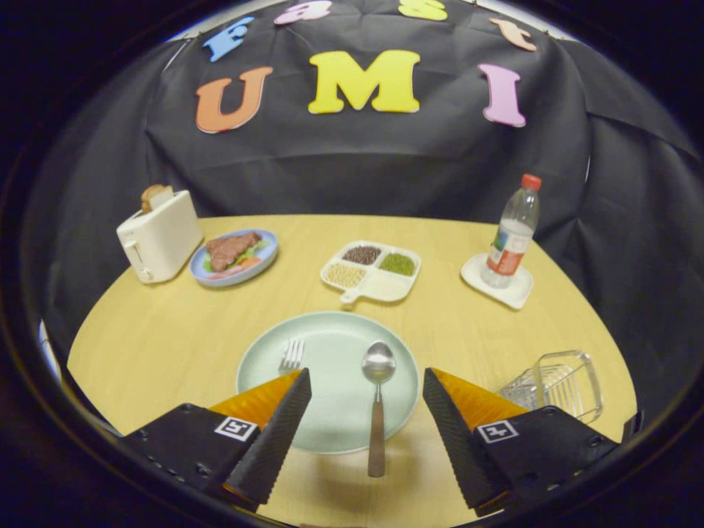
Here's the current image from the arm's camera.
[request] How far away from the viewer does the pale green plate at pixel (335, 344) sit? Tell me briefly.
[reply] Looks like 28.6 cm.
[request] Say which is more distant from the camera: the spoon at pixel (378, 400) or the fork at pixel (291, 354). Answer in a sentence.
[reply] The fork is further.
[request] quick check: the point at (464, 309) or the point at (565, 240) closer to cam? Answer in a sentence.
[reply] The point at (464, 309) is nearer.
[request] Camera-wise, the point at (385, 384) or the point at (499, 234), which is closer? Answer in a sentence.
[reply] The point at (385, 384) is closer to the camera.
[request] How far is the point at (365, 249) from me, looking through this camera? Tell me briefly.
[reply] Roughly 48.9 cm.
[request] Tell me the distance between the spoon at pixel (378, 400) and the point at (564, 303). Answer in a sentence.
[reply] I get 39.0 cm.
